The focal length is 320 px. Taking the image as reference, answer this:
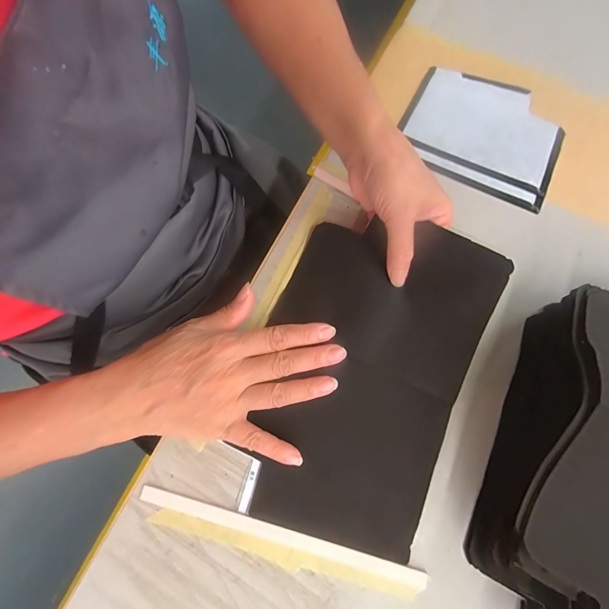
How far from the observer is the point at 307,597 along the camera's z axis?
0.233m

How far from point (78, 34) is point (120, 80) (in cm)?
2.8

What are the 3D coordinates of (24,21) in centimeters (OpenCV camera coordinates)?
(-11.9, -12.0, 13.8)

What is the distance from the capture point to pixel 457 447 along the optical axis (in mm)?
267

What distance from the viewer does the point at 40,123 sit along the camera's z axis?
165mm

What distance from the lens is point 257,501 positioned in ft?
0.817

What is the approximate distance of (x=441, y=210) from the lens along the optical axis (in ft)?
0.867

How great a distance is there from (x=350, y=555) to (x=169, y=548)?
0.134m

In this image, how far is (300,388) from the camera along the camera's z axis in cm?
25.9

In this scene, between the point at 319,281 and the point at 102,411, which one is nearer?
the point at 102,411

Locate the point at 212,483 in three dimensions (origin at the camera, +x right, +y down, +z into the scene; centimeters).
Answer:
(-7.2, 14.0, 25.4)

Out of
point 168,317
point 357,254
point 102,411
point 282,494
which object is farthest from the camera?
point 168,317

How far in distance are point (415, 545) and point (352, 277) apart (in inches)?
8.55

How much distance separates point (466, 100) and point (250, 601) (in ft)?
1.729

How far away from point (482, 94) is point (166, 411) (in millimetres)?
468

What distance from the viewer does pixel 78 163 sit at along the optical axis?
19.2cm

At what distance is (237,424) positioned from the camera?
0.828 feet

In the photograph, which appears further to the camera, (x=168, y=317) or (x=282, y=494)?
(x=168, y=317)

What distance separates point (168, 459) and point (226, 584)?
9.7cm

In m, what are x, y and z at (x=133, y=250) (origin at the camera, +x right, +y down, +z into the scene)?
(-0.134, -0.043, 0.254)

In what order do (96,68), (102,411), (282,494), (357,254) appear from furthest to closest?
(357,254) → (282,494) → (102,411) → (96,68)

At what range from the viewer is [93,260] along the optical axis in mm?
229

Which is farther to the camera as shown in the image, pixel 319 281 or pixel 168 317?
pixel 168 317
